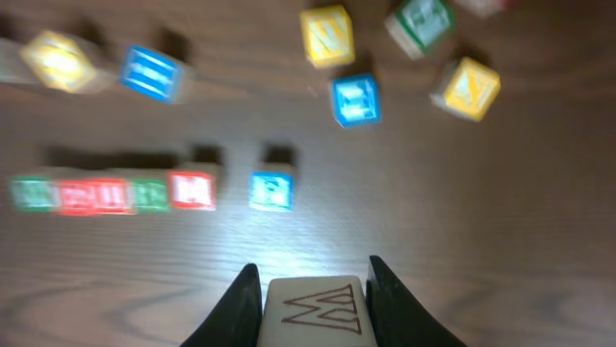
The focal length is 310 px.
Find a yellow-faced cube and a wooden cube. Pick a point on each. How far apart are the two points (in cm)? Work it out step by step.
Yellow-faced cube: pixel (325, 22), depth ≈ 21.3 cm
Wooden cube: pixel (465, 93), depth ≈ 22.3 cm
Gap in the image plane ≈ 11.0 cm
Depth gap = 22.3 − 21.3 = 1.0 cm
Distance = √(gap in the image plane² + depth gap²) = √(11.0² + 1.0²) = 11.0 cm
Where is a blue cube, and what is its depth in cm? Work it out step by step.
Location: (353, 90)
Edge pixels: (352, 77), (359, 125)
Apparent size = √((359 − 352)² + (125 − 77)²) = 49 px
True size ≈ 3.5 cm
Depth = focal length × true size ÷ apparent size = 310 × 3.5 ÷ 49 = 22.1 cm
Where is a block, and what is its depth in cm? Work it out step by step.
Location: (315, 314)
Edge pixels: (264, 311), (367, 311)
Apparent size = 367 − 264 = 103 px
True size ≈ 2.8 cm
Depth = focal length × true size ÷ apparent size = 310 × 2.8 ÷ 103 = 8.4 cm
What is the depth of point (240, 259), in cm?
29.6
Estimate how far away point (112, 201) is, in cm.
25.1
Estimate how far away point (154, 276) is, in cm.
30.3
